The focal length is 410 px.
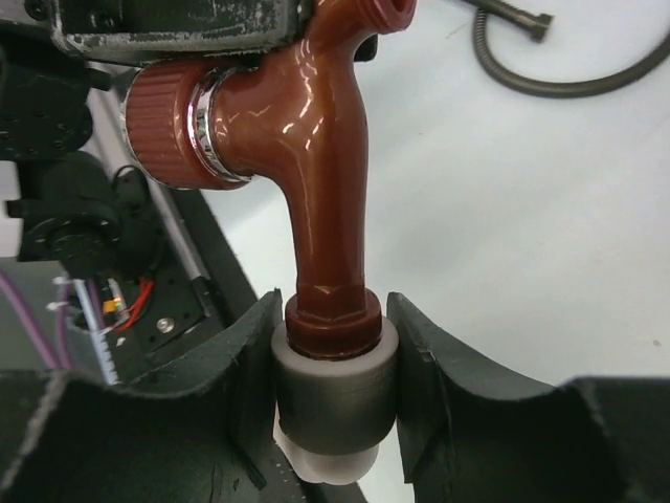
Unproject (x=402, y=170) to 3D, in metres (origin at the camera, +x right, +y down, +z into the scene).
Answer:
(0.059, -0.079, 0.386)

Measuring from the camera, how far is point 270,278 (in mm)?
387

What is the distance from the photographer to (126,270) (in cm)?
37.7

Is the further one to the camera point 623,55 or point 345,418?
point 623,55

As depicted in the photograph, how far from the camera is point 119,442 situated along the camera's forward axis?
4.0cm

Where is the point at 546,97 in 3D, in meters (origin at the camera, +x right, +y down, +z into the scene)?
(0.190, -0.144, 0.372)

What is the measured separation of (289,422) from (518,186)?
0.315m

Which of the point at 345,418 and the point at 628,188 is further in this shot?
the point at 628,188

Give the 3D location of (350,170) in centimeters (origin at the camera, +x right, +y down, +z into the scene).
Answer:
(0.2, -2.0, 9.6)

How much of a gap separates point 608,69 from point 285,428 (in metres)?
0.419

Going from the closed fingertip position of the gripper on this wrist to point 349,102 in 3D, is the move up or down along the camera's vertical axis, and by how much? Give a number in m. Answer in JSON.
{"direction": "up", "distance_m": 0.051}

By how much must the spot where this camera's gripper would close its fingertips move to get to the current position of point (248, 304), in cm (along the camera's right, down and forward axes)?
(-8.4, 3.0, 23.6)

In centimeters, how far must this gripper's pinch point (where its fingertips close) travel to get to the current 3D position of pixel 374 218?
23.7

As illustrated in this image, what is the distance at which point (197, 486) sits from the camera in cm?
6.1

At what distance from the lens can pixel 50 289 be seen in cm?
44.1

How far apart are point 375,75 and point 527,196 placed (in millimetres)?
198

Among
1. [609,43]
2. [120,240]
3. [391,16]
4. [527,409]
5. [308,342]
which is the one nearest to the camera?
[527,409]

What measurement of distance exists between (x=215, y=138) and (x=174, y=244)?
13.38 inches

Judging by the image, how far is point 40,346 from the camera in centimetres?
42.1

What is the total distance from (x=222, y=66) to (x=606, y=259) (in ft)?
1.078

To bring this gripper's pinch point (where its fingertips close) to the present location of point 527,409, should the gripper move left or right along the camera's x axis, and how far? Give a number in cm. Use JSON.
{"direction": "right", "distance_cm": 2.1}

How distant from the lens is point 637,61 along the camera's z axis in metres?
0.361

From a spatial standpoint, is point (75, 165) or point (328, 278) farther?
point (75, 165)

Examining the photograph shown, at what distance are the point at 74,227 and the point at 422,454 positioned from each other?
0.308 metres

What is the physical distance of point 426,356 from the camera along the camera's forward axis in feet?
0.286

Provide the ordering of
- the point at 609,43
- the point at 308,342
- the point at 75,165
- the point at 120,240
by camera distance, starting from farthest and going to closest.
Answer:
the point at 609,43 → the point at 120,240 → the point at 75,165 → the point at 308,342

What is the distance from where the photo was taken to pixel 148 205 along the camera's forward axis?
43.3cm
